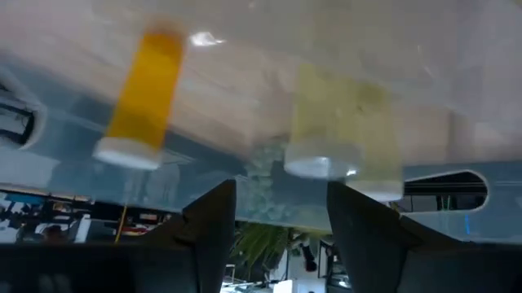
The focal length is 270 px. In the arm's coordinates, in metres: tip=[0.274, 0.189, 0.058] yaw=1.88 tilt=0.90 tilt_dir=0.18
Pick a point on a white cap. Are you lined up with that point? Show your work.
White cap: pixel (127, 153)
Spot straight below the gripper: (305, 55)
Offset right in the picture ≈ -0.067 m
Offset up in the picture ≈ 0.009 m (measured in the arm's xy plane; from this camera angle, the point appears below the landing spot)
Picture right, in the arm's axes = (cos(yaw), sin(yaw)) = (cos(1.88), sin(1.88)) = (-0.304, 0.953)
Picture up, in the arm's axes = (-sin(yaw), cos(yaw)) = (-0.953, -0.304)
Move = offset right · picture right + offset up · picture up = -0.067 · (-0.304, 0.953) + 0.009 · (-0.953, -0.304) = (0.012, -0.067) m
Goal = tip + move = (0.274, 0.189) + (0.012, -0.067) = (0.286, 0.122) m
Distance to move = √(0.012² + (-0.067)²) = 0.068 m
Lined up (within 0.02 m)? 0.068 ≥ 0.02, so no
